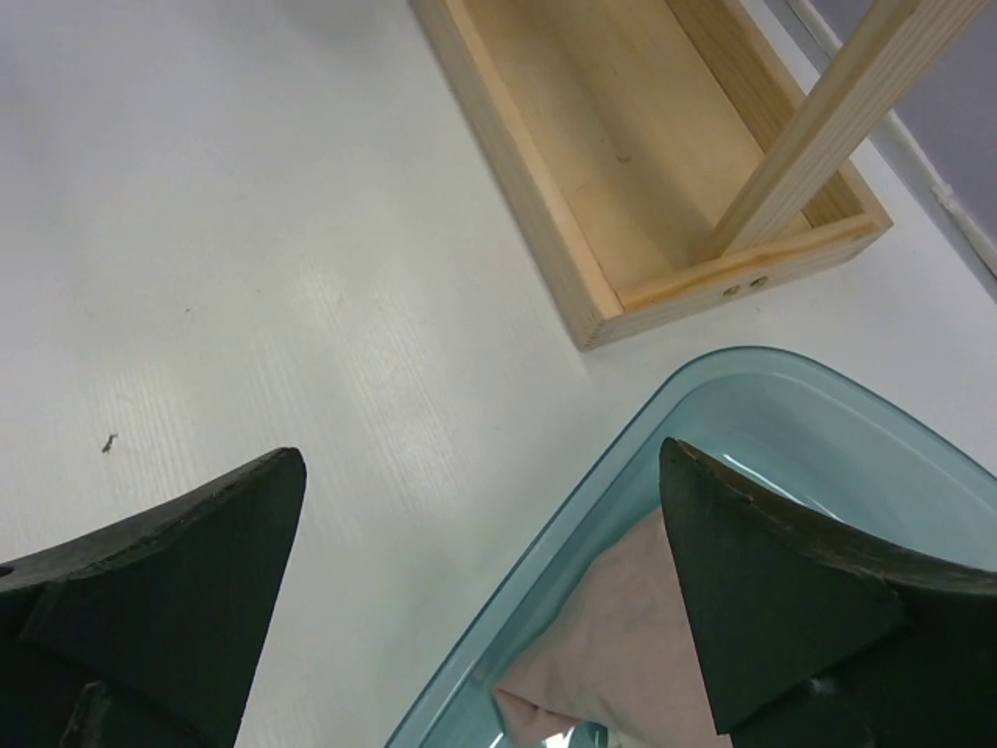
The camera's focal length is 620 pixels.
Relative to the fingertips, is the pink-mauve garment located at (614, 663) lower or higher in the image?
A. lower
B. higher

A.

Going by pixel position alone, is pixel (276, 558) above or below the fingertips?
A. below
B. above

A.

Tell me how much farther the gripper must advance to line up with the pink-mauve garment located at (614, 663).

0.7 cm.

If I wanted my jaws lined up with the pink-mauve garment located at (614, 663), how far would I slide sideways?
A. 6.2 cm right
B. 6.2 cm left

A.

